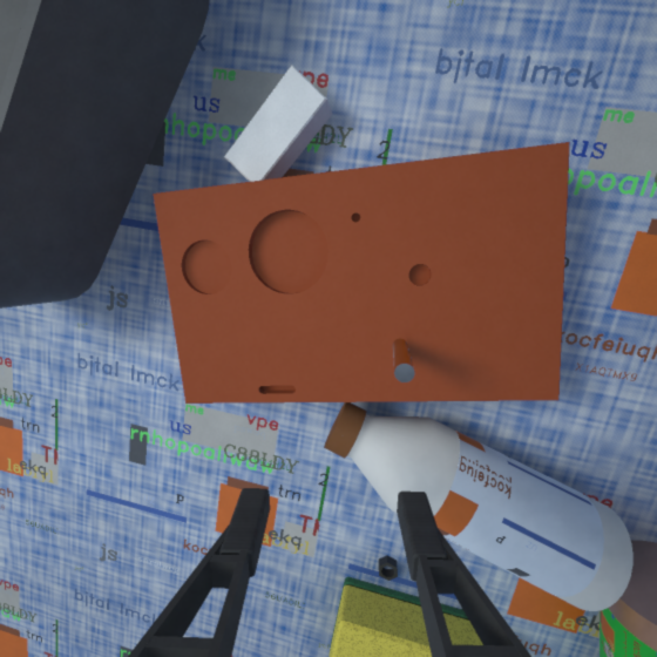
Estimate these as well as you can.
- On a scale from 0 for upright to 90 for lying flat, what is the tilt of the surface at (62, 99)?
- approx. 0 degrees
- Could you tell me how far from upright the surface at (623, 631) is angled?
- approx. 19 degrees
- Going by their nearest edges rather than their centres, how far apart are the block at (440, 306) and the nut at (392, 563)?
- approx. 0.130 m
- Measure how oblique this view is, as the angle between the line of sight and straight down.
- approx. 14 degrees
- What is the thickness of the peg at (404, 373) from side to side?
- approx. 0.008 m
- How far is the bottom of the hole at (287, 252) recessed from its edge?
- approx. 0.005 m
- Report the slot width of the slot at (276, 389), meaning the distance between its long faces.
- approx. 0.005 m
